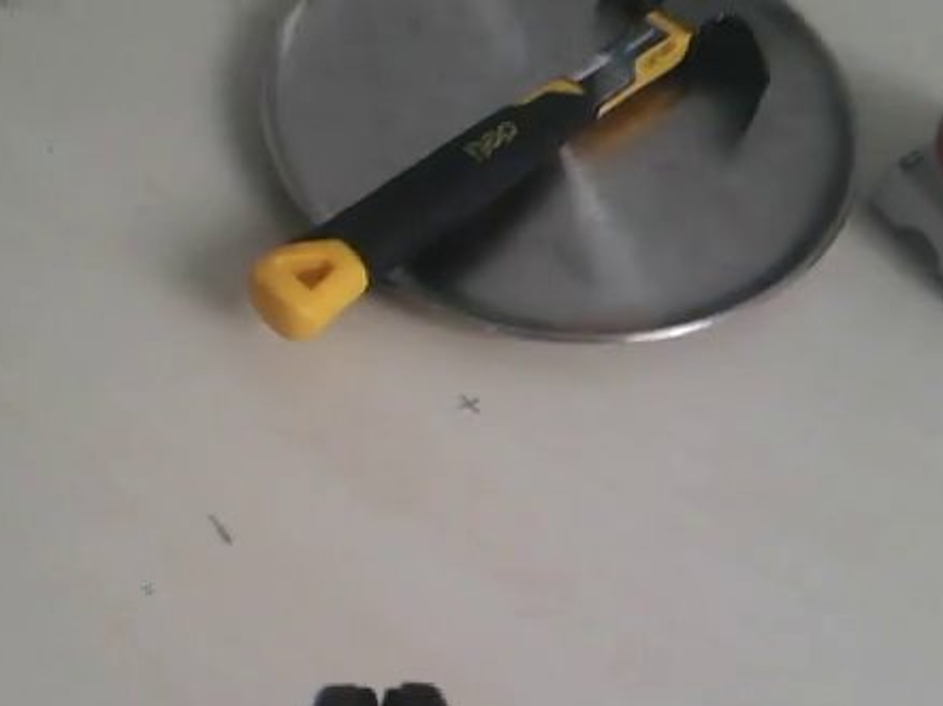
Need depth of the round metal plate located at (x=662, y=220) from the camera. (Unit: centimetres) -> 44.7 cm.
